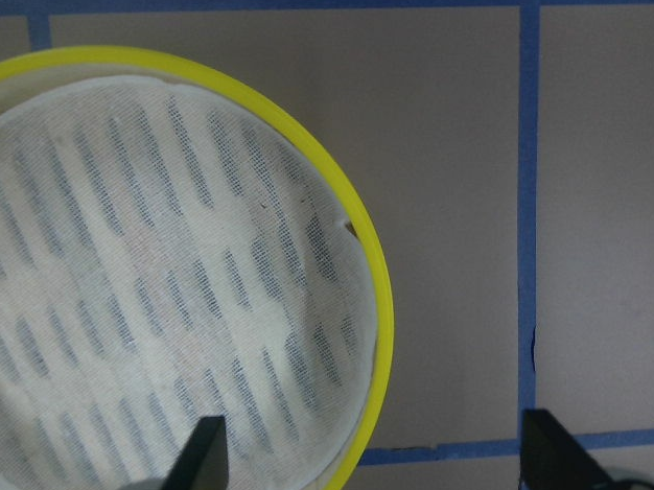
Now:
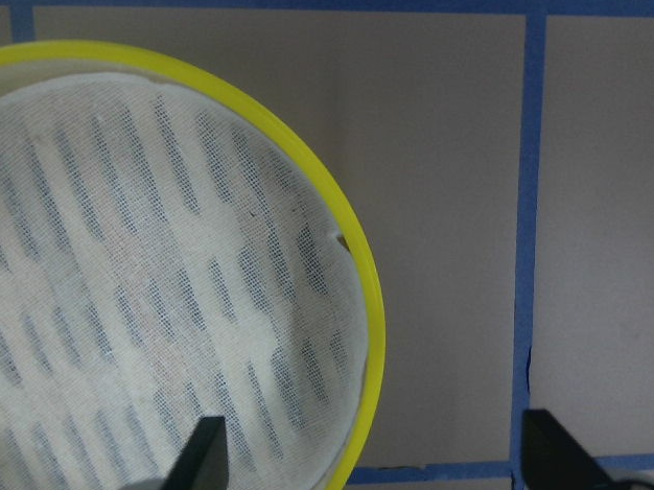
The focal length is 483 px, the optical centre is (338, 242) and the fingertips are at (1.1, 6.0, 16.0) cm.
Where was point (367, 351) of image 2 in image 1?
[376, 333]
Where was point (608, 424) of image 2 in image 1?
[613, 401]
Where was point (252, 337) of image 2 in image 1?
[266, 324]
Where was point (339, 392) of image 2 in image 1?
[350, 373]
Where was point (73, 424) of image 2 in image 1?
[99, 412]
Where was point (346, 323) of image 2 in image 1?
[355, 307]
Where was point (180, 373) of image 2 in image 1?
[198, 360]
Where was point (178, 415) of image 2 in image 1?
[198, 400]
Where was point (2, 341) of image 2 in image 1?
[29, 334]
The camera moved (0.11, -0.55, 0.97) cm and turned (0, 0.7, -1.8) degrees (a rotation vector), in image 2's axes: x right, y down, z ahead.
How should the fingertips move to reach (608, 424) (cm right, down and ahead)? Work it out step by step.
Match in image 1: (613, 401)
Lens distortion: small
Without the rotation = (613, 401) rotated by (0, -0.7, 1.8) degrees = (600, 408)
Shift in y = 408 − 424 = -16 px
Pixels from centre = 408 − 242 = 166 px
Depth = (focal length × move down − pixels from centre × move ahead) / shift = (483 × (-0.55) − 166 × 0.97) / (-16) = (-265.65 − 161.02) / (-16) = -426.67 / (-16) = 26.7 cm
Right of the camera = (x − centre x) × depth / focal length = (608 − 338) × 26.7 / 483 = 14.9 cm
Down from the camera = (y − centre y) × depth / focal length = (424 − 242) × 26.7 / 483 = 10.1 cm
From the fingertips = (right, down, depth) − fingertips = (14.9, 10.1, 26.7) − (1.1, 6.0, 16.0) = (13.8, 4.1, 10.7) cm
Between the fingers? no
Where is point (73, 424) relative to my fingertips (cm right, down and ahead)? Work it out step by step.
Match in image 1: (99, 412)
Lens distortion: small
Without the rotation = (99, 412) rotated by (0, -0.7, 1.8) degrees = (86, 405)
Shift in y = 405 − 424 = -19 px
Pixels from centre = 405 − 242 = 163 px
Depth = (focal length × move down − pixels from centre × move ahead) / shift = (483 × (-0.55) − 163 × 0.97) / (-19) = (-265.65 − 158.11) / (-19) = -423.76 / (-19) = 22.3 cm
Right of the camera = (x − centre x) × depth / focal length = (73 − 338) × 22.3 / 483 = -12.2 cm
Down from the camera = (y − centre y) × depth / focal length = (424 − 242) × 22.3 / 483 = 8.4 cm
From the fingertips = (right, down, depth) − fingertips = (-12.2, 8.4, 22.3) − (1.1, 6.0, 16.0) = (-13.3, 2.4, 6.3) cm
Between the fingers? no
